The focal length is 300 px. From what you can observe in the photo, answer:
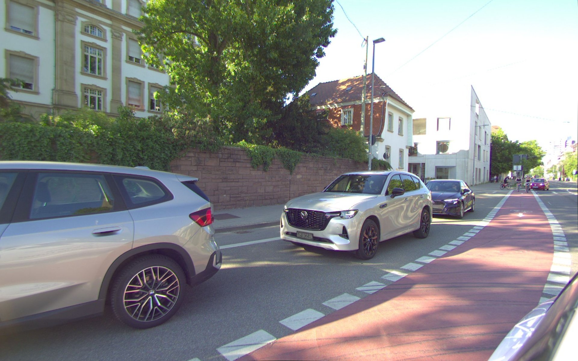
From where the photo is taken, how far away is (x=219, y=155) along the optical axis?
11.4 meters

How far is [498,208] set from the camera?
45.4 feet

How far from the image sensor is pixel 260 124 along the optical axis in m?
15.7

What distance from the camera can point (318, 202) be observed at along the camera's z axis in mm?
5645

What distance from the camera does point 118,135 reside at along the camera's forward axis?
896 centimetres

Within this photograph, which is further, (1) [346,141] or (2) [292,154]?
(1) [346,141]

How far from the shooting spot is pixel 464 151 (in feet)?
136

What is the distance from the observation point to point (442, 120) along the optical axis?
1710 inches

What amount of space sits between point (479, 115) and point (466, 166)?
10.4 m

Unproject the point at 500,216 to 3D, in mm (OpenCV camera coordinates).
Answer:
(8049, 1419, 11151)

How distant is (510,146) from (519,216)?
229 ft

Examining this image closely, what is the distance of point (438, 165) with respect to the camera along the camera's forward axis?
43.8 m

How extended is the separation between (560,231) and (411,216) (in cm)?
498

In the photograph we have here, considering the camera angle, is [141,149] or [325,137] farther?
[325,137]

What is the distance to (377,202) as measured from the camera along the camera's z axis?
19.0 feet

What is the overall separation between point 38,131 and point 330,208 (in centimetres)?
795

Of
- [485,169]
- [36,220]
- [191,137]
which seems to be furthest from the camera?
[485,169]

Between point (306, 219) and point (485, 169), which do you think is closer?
point (306, 219)

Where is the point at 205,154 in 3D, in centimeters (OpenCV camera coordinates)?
(-295, -80, 1104)

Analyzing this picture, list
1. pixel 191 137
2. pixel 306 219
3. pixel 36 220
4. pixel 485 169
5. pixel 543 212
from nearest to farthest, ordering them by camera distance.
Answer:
pixel 36 220
pixel 306 219
pixel 191 137
pixel 543 212
pixel 485 169

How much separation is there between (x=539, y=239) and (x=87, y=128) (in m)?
12.3

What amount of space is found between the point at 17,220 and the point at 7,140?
7157mm

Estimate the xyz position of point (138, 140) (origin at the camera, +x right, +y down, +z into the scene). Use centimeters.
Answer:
(-457, -110, 934)
